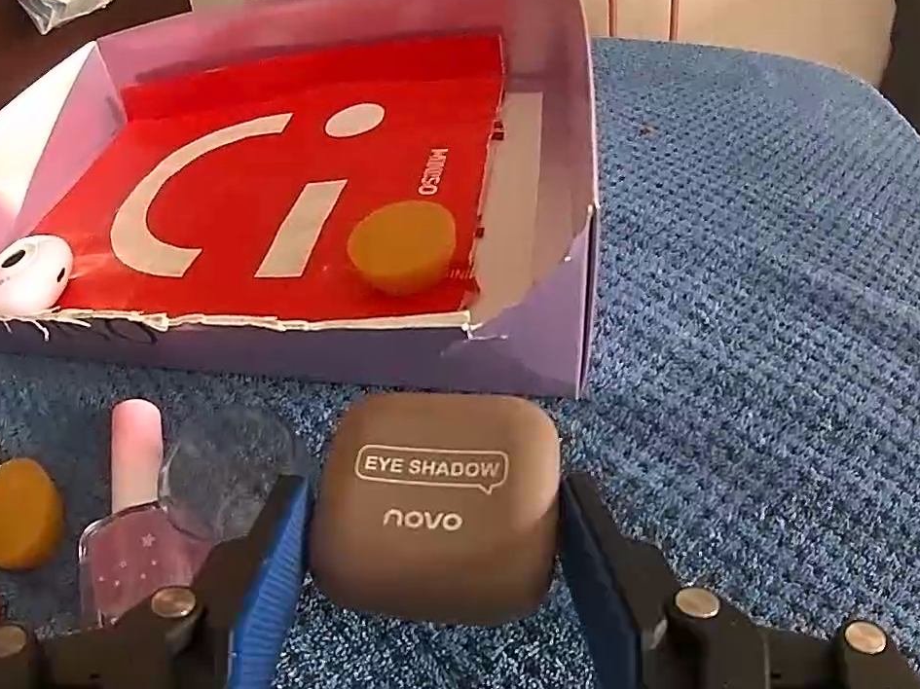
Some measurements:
Q1. the depth at the eye-shadow case? [inches]
A1. ~4.2 inches

Q2. need width of the eye-shadow case
[inches]
A2. ~1.8 inches

